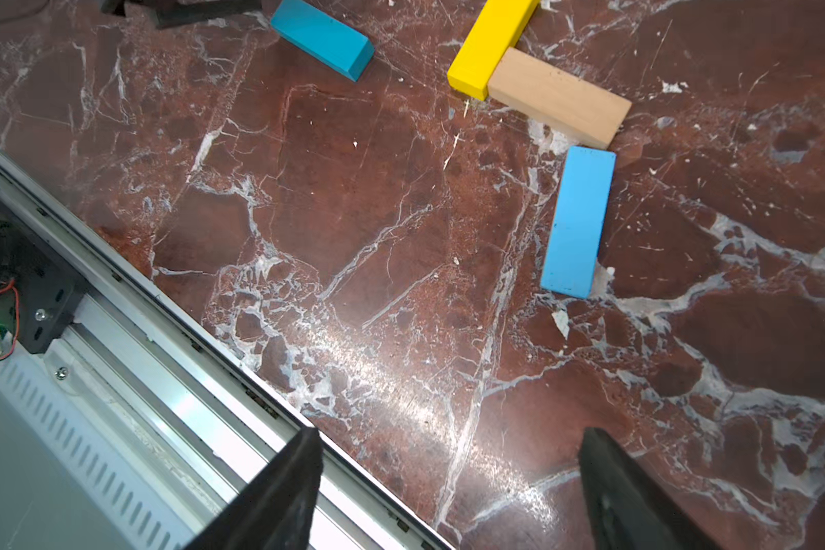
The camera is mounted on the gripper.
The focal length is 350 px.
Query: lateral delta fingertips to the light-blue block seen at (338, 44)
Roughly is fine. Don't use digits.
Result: Left: nine centimetres.
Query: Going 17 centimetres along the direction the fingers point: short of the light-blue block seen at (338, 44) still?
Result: Yes.
